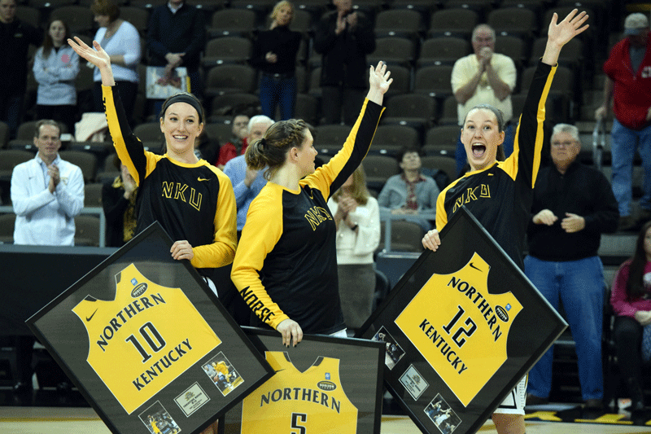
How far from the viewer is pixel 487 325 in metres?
6.81

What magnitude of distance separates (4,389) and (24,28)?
7472mm

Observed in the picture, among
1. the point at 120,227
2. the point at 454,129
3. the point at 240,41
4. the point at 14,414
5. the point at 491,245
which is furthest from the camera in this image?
the point at 240,41

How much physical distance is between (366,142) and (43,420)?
145 inches

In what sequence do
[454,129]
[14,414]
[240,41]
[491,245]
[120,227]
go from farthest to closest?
[240,41] > [454,129] > [120,227] > [14,414] > [491,245]

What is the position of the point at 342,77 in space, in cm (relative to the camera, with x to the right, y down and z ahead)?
(17, -143, 1703)

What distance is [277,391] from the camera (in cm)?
683

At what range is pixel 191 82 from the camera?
58.2 ft

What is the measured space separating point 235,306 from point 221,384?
406cm

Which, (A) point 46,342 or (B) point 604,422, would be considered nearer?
(A) point 46,342

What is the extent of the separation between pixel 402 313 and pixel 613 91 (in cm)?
851

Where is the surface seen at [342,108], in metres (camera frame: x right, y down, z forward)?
(0.19, -1.18, 18.19)

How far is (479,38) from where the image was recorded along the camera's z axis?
1509cm

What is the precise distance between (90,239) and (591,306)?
5.19m

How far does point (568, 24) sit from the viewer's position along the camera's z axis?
274 inches

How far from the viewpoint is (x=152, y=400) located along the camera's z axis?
6.77 m

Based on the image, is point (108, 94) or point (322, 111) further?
point (322, 111)

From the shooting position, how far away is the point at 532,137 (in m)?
7.10

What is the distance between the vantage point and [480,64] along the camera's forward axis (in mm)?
14930

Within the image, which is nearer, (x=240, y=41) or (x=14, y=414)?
(x=14, y=414)

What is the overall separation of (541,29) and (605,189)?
8510mm

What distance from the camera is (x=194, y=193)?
721 centimetres

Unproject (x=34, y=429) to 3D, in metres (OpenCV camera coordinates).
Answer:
(-1.69, 1.23, 9.65)
